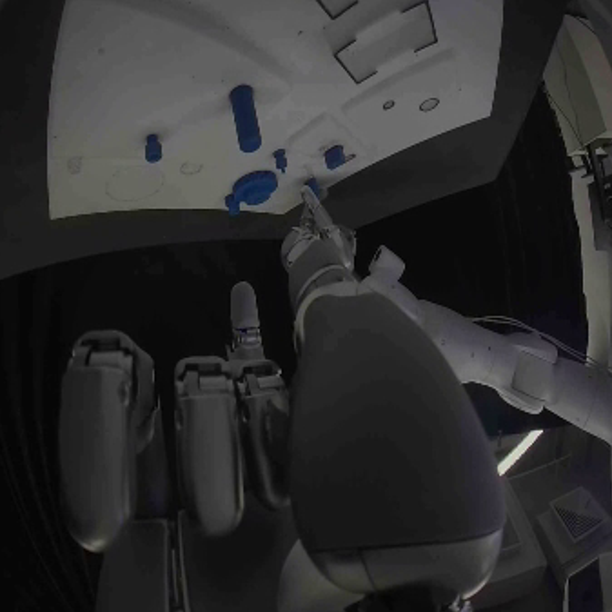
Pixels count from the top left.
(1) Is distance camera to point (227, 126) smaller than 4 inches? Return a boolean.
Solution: False
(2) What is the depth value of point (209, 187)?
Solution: 11.3 inches
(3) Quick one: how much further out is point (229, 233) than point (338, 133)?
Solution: 9.6 inches
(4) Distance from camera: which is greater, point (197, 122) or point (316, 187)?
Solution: Point (316, 187)
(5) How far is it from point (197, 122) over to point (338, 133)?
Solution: 6.2 inches
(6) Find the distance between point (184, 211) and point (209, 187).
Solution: 2.6 inches
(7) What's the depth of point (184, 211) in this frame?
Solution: 12.8 inches
